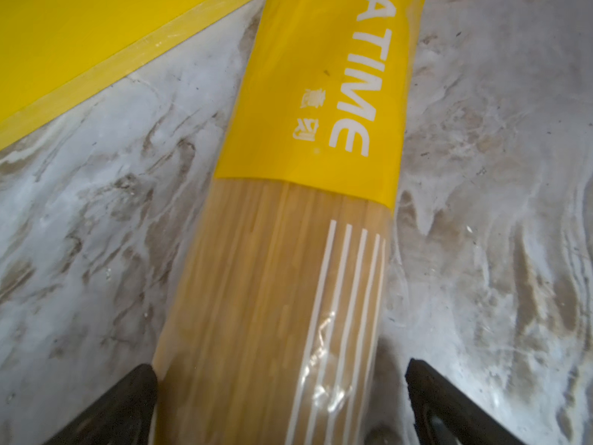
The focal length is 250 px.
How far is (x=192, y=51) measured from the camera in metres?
0.153

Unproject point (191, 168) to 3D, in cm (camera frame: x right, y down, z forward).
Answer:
(-5.5, -2.6, 13.1)

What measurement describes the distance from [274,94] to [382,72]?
44 millimetres

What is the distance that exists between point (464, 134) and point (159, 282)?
163mm

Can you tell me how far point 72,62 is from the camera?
0.457 feet

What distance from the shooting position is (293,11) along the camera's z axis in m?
0.117

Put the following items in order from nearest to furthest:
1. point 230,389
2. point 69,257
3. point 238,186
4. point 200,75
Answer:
point 230,389
point 238,186
point 69,257
point 200,75

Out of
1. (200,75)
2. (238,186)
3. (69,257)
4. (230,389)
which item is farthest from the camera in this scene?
(200,75)

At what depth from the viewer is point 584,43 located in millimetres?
146

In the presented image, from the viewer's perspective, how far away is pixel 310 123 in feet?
0.327

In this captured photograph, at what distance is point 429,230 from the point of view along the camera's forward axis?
120 millimetres

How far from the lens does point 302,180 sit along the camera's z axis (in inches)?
3.67

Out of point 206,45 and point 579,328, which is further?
point 206,45

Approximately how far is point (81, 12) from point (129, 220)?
0.125 metres

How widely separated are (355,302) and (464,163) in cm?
9.0

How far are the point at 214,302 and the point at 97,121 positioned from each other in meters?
0.130

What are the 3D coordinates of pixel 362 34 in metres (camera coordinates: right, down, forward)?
(0.026, -0.071, 0.109)

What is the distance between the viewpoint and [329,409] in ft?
0.255

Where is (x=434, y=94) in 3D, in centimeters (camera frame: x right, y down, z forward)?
(7.1, -6.2, 14.0)

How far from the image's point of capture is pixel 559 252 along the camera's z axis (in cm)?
11.7

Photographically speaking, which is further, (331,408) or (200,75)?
(200,75)

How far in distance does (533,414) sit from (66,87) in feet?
0.856

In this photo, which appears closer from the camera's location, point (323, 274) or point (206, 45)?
point (323, 274)
